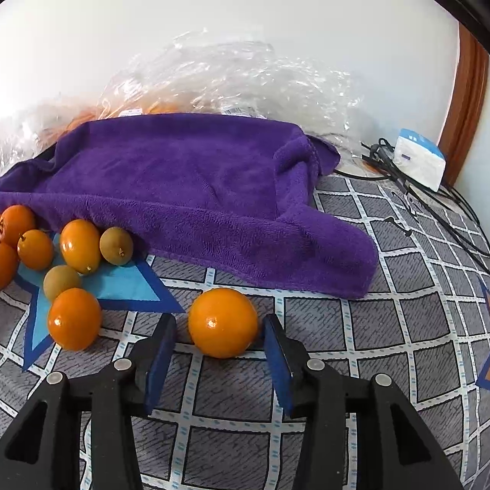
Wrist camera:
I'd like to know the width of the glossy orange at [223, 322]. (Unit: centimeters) 3.4 centimeters.
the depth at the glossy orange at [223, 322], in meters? 0.102 meters.
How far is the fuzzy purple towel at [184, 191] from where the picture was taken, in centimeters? 19.9 centimeters.
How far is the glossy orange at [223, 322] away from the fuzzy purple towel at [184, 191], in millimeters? 134 millimeters.
